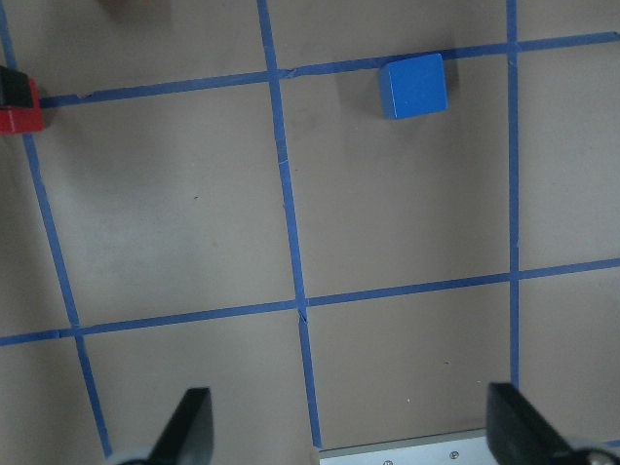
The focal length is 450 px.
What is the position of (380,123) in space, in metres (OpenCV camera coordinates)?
(0.071, -0.110, 0.457)

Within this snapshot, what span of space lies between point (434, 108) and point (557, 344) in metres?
0.321

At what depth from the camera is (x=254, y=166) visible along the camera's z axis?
462 mm

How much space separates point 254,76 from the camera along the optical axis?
1.449 feet

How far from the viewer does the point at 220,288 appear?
0.491 m

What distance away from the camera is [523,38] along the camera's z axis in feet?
1.455

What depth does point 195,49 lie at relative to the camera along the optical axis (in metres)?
0.434

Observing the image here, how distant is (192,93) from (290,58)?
3.96 inches

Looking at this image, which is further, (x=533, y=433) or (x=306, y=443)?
(x=306, y=443)

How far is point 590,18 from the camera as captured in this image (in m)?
0.441

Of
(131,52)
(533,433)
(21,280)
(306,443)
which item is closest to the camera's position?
(533,433)

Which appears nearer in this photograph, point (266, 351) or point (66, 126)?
point (66, 126)

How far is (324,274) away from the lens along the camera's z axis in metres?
0.492

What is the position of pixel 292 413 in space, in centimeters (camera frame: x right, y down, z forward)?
(-2.0, 21.2, 53.1)

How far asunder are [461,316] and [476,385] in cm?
9.2

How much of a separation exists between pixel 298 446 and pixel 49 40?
1.670 ft

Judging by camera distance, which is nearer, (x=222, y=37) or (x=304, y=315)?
(x=222, y=37)

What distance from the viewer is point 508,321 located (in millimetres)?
515

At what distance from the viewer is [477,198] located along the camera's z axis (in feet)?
1.573

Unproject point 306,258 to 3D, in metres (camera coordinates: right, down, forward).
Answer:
(-0.004, 0.028, 0.487)

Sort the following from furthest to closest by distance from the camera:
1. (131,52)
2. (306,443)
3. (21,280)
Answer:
(306,443) > (21,280) > (131,52)

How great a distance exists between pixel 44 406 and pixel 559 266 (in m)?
0.601

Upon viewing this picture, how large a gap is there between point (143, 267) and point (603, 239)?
1.645 feet
